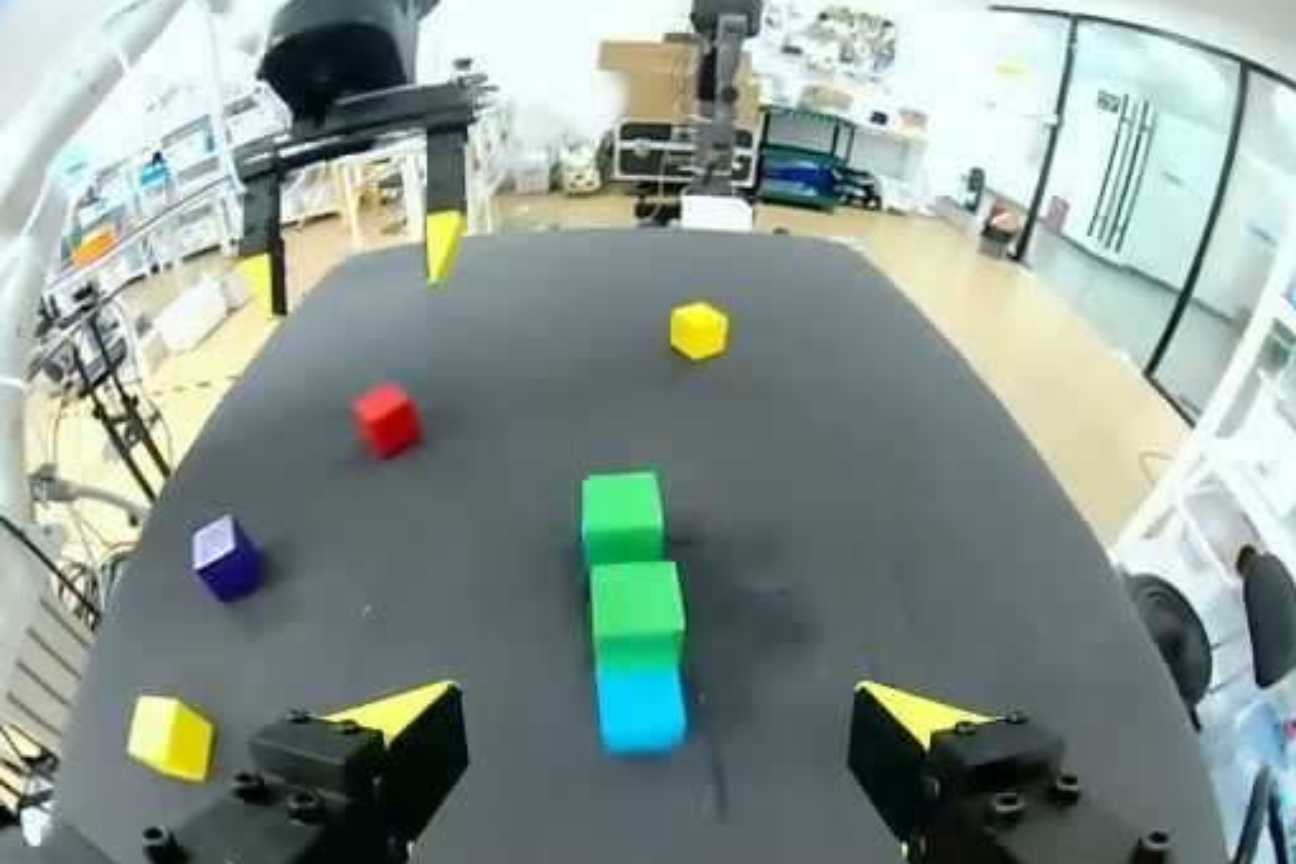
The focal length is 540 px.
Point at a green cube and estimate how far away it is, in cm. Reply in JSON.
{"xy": [636, 595], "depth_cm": 18.1}
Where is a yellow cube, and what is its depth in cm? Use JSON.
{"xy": [697, 324], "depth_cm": 37.9}
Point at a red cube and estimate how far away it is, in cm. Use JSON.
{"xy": [387, 418], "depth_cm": 29.0}
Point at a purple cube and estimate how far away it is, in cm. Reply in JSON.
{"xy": [222, 552], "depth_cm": 20.3}
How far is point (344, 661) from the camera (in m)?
0.21
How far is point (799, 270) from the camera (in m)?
0.55
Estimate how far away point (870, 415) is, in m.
0.36
